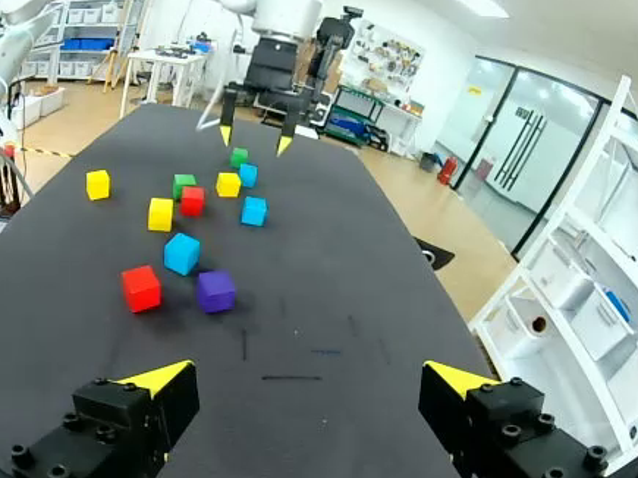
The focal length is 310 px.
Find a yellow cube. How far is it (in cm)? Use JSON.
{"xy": [162, 208], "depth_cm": 34.8}
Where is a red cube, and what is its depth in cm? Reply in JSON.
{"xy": [140, 282], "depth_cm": 25.3}
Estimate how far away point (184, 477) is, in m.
0.167
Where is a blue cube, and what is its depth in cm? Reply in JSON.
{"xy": [182, 252], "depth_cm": 30.9}
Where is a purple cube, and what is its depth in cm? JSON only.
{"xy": [214, 286], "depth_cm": 28.7}
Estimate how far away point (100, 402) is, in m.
0.056
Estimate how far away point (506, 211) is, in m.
3.395
